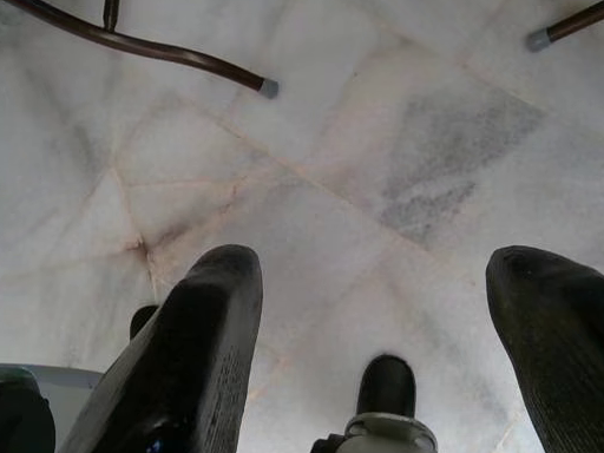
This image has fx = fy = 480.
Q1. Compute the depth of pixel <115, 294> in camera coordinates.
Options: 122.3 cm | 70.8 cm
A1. 70.8 cm

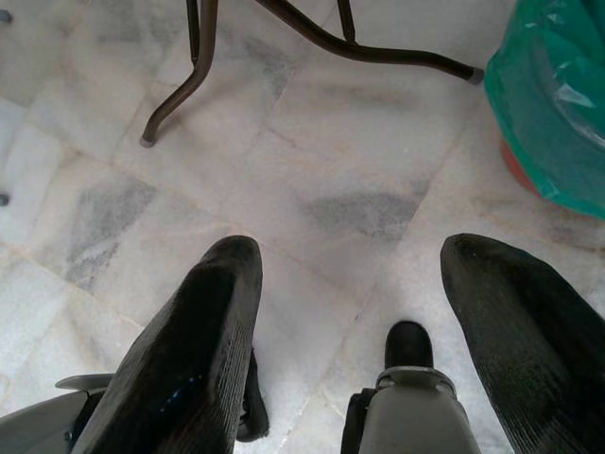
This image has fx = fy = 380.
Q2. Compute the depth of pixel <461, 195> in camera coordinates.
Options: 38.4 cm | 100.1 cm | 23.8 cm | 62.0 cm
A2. 62.0 cm

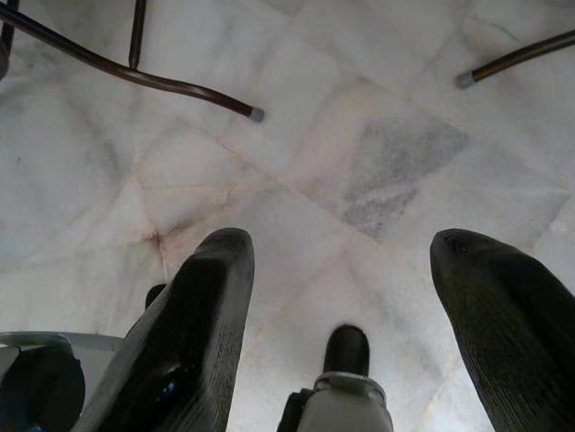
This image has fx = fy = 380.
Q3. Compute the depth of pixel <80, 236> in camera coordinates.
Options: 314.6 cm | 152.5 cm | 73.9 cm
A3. 73.9 cm

